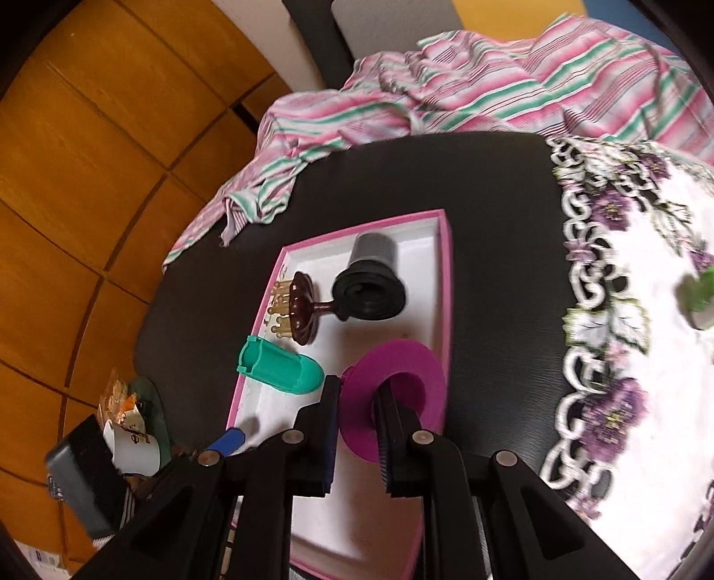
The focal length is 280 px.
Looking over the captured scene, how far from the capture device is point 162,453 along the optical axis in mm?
330

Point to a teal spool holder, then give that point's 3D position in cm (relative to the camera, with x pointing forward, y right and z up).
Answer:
(281, 366), at (22.3, -6.2, -4.6)

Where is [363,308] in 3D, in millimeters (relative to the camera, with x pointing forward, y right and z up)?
(224, 6, 3)

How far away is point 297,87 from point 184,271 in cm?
111.2

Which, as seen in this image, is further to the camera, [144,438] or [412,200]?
[144,438]

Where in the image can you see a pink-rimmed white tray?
(440,277)

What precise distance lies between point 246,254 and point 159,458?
0.385 metres

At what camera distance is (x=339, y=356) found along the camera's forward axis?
23.6 cm

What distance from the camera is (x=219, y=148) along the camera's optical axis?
79.6 cm

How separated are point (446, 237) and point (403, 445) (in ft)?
0.563

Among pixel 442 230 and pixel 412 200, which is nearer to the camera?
pixel 442 230

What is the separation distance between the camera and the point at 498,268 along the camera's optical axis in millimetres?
203

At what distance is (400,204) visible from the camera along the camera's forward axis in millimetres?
290

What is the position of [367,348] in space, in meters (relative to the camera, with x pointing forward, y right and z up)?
(0.226, 0.011, -0.030)

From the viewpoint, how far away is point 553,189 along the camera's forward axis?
20.2 cm

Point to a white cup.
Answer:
(132, 446)

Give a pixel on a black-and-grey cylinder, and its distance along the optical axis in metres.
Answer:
(371, 281), 0.201 metres

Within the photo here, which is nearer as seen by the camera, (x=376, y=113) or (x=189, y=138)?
(x=376, y=113)

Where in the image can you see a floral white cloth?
(625, 312)

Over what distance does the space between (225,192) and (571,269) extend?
735 millimetres

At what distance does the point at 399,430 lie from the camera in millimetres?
84

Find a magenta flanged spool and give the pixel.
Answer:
[397,384]

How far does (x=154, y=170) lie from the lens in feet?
2.023
